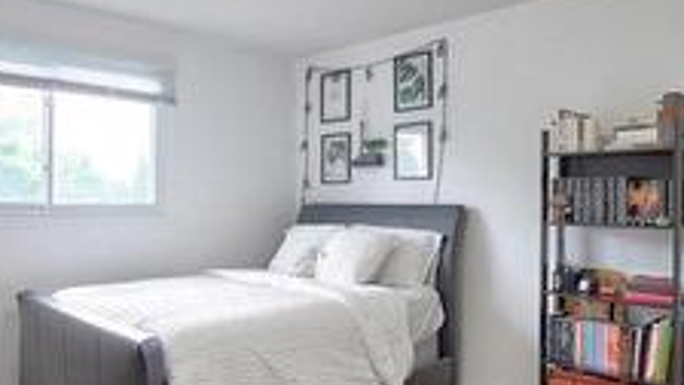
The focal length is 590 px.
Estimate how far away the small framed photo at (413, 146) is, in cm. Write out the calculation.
Endpoints: (413, 121), (413, 180)
Physical span ≈ 37.9 cm
Span in pixels = 180 - 121 = 59 px
Depth = focal length × physical span / span in pixels = 590 × 37.9 / 59 = 379.0 cm
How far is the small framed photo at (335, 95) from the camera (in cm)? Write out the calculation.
Endpoints: (335, 69), (335, 122)
Physical span ≈ 38.4 cm
Span in pixels = 122 - 69 = 53 px
Depth = focal length × physical span / span in pixels = 590 × 38.4 / 53 = 427.5 cm
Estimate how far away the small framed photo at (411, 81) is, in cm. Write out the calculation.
Endpoints: (414, 50), (414, 111)
Physical span ≈ 38.6 cm
Span in pixels = 111 - 50 = 61 px
Depth = focal length × physical span / span in pixels = 590 × 38.6 / 61 = 373.3 cm
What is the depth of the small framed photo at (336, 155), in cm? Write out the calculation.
Endpoints: (336, 132), (336, 184)
Physical span ≈ 37.5 cm
Span in pixels = 184 - 132 = 52 px
Depth = focal length × physical span / span in pixels = 590 × 37.5 / 52 = 425.5 cm
